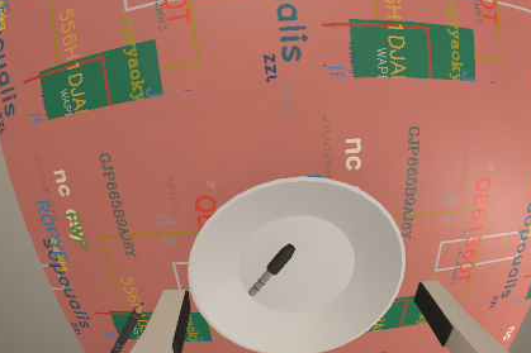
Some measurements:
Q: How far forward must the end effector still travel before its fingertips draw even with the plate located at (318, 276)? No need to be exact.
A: approximately 12 cm
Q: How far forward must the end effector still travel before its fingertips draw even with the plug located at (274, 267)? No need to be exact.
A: approximately 11 cm
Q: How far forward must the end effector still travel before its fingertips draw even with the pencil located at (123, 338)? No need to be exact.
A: approximately 12 cm
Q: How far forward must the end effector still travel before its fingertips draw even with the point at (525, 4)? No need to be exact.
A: approximately 11 cm
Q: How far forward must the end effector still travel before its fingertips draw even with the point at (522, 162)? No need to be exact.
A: approximately 11 cm
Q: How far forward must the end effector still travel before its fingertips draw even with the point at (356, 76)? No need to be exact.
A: approximately 12 cm
